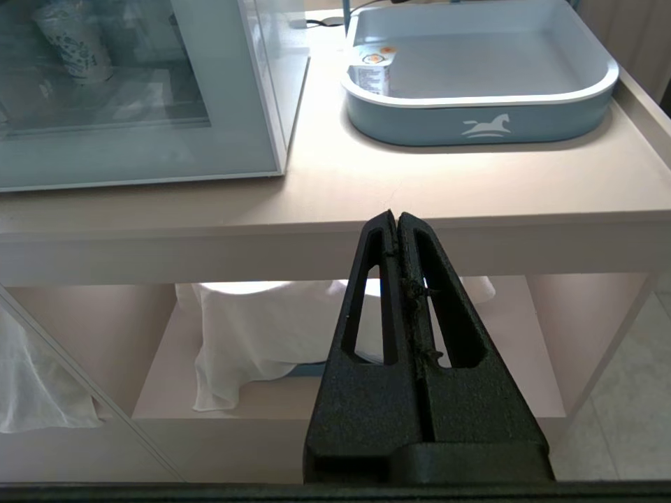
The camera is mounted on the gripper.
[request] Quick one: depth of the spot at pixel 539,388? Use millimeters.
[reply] 858 mm.
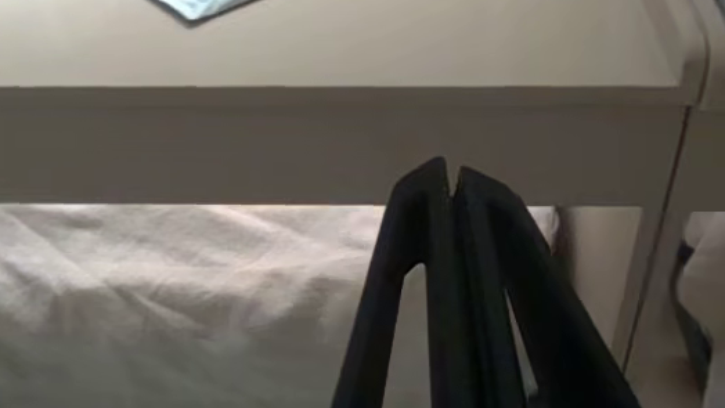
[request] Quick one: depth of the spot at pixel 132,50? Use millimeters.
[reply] 623 mm.
